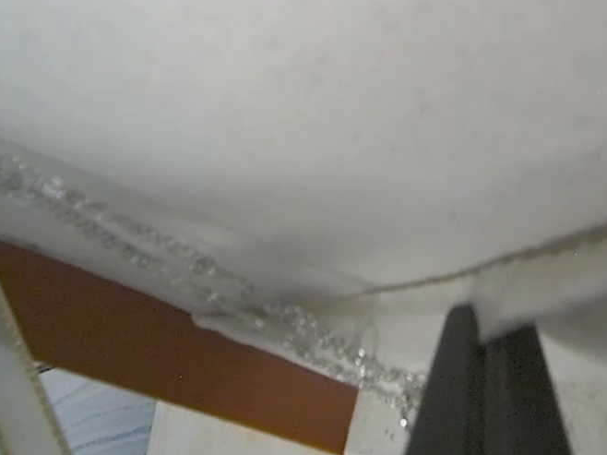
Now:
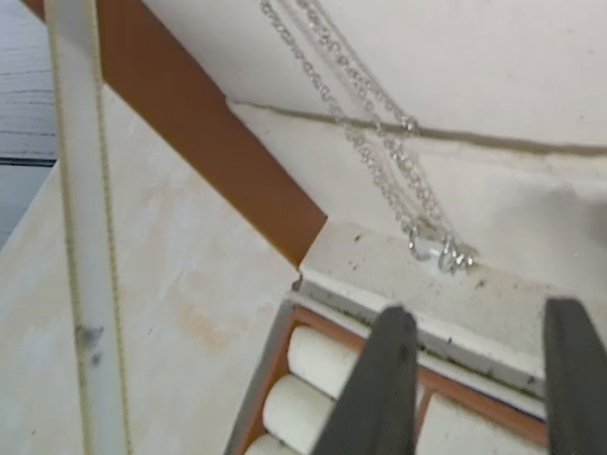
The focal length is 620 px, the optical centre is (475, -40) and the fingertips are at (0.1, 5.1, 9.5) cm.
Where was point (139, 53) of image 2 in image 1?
[77, 315]
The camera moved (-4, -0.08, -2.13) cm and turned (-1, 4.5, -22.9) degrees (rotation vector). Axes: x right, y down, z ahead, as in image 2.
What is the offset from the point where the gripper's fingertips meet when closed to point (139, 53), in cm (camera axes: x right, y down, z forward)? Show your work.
Match in image 1: (77, 315)
Lens distortion: small
Corrected for the turn = (77, 315) rotated by (1, -4.5, 22.9) degrees = (-105, 121)
Parallax in x = -105 - 139 = -244 px
Pixels from centre = -105 - 475 = -580 px
Depth = (focal length * move right - pixels from centre * move ahead) / parallax = (620 * (-4) - (-580) * (-2.13)) / (-244) = (-2480 - 1235.4) / (-244) = -3715.4 / (-244) = 15.2 cm
Right of the camera ≈ -8.2 cm
Down from the camera ≈ 2.1 cm
From the fingertips = (right, down, depth) - fingertips = (-8.2, 2.1, 15.2) - (0.1, 5.1, 9.5) = (-8.3, -3.0, 5.7) cm
Between the fingers? no
